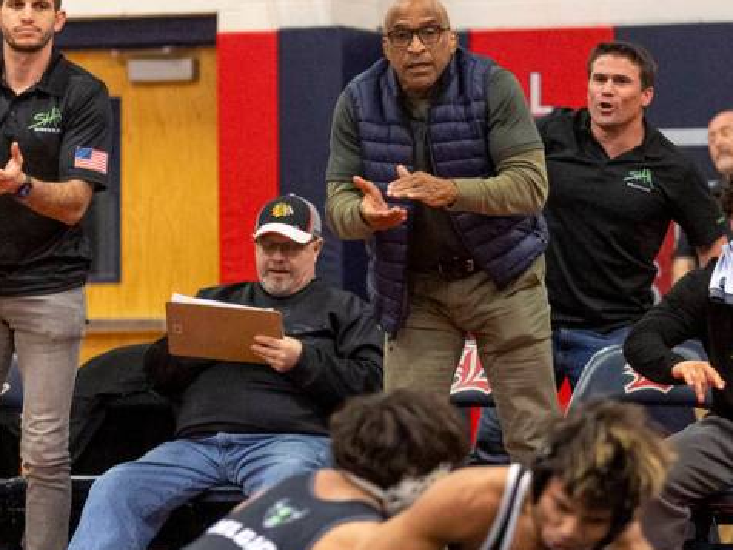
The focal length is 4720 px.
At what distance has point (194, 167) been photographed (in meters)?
21.8

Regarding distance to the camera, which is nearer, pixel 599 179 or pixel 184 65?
pixel 599 179

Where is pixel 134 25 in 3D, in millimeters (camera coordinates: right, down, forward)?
(-1062, -1144, 21635)

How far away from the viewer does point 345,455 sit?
10.6 m

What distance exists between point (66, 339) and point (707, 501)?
1.99m

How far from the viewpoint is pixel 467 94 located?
44.9 ft

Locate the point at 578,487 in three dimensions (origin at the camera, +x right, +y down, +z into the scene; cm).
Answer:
(42, 42, 931)

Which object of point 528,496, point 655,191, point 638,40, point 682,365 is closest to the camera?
point 528,496

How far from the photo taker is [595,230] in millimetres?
15602

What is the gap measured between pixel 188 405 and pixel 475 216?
1.35m

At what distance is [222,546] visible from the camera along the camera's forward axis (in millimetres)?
10262

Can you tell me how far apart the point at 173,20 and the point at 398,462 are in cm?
1114

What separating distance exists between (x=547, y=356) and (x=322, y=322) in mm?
1061

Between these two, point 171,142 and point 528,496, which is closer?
point 528,496

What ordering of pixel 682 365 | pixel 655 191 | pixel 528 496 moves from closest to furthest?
pixel 528 496 < pixel 682 365 < pixel 655 191

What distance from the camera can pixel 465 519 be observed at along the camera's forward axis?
386 inches

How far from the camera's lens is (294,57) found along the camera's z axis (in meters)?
20.6

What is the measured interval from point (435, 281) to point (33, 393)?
126cm

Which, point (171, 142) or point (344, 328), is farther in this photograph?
point (171, 142)

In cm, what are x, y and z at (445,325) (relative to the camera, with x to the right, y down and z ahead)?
(23, 15, 1374)

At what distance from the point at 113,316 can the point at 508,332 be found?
865cm

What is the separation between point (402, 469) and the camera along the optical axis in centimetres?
1055

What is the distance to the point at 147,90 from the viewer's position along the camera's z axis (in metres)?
21.9
